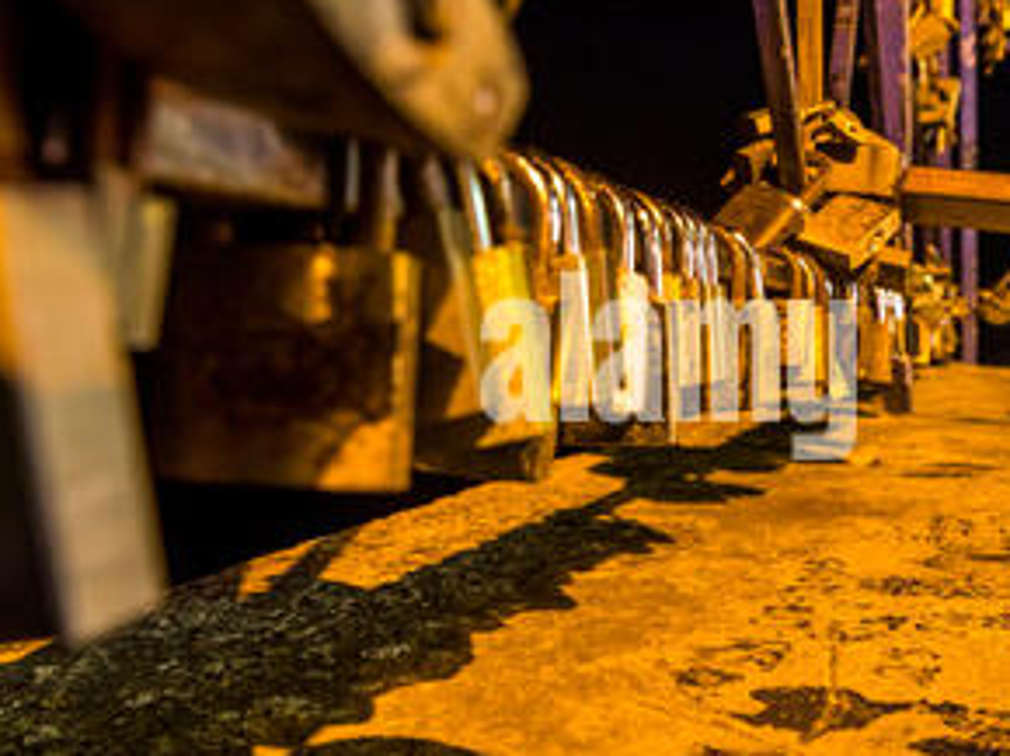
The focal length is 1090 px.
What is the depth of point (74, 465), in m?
0.160
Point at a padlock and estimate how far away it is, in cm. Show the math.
Position in the image: (294, 357)
Endpoints: (189, 479), (398, 175)
Size in pixels = sqrt((398 - 189)**2 + (479 - 175)**2) = 369 px
Actual size ~ 7.3 cm
Depth = focal length * actual size / size in pixels = 1090 * 7.3 / 369 = 21.6 cm
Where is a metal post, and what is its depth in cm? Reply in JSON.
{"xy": [969, 116], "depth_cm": 264.4}
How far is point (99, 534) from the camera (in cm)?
16.2
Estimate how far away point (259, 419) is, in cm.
21.6
